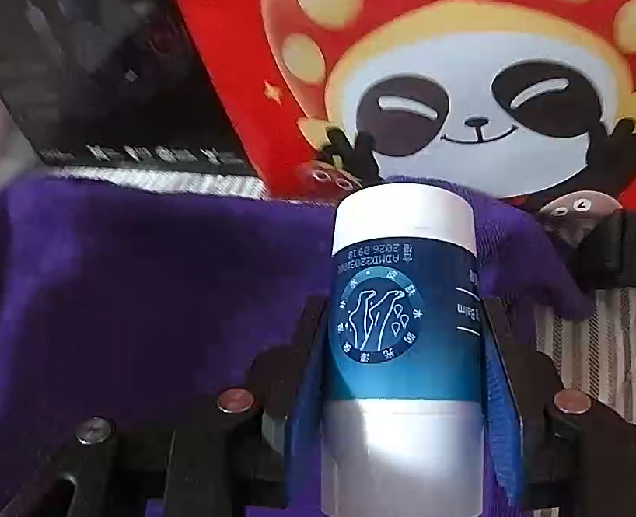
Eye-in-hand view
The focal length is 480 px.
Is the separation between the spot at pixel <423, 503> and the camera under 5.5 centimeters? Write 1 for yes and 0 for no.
0
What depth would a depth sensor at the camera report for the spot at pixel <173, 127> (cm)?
25.4 centimeters
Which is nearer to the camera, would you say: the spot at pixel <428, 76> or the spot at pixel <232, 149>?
the spot at pixel <428, 76>
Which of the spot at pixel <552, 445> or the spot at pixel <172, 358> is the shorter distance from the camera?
the spot at pixel <552, 445>
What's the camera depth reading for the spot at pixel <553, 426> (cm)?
6.9 centimeters
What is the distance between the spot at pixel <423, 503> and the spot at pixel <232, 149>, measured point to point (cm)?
21.6 centimeters
